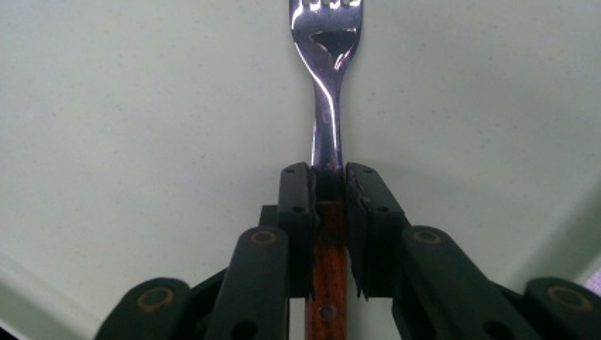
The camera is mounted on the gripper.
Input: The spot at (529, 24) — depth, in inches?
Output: approx. 3.8 in
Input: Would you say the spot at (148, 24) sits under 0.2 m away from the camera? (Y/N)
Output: Y
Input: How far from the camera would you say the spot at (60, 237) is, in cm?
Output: approx. 13.4 cm
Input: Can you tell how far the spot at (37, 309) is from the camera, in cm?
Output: approx. 13.7 cm
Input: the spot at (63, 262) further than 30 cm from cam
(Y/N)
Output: N
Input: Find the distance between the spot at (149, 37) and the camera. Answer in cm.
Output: approx. 11.6 cm
